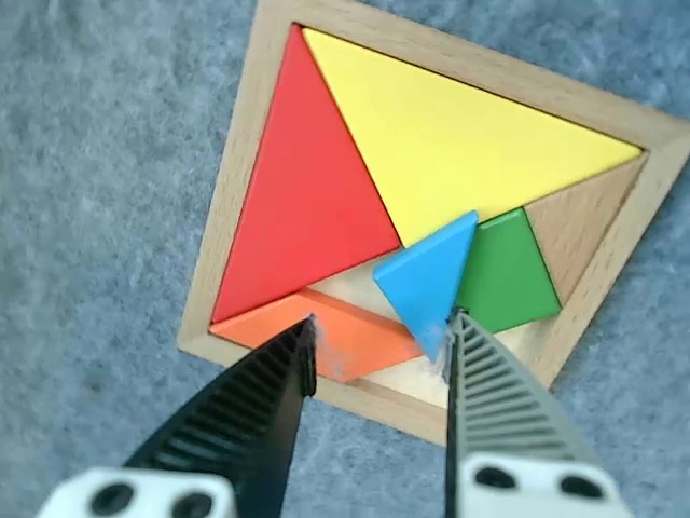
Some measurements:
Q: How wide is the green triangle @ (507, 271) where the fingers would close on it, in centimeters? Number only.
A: 2.4
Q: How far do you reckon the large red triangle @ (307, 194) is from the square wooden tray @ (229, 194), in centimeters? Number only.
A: 2.4
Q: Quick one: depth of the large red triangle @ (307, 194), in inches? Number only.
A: 5.6
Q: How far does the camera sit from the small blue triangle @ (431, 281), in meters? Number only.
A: 0.136
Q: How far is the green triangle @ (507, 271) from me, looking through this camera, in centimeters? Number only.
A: 14.0
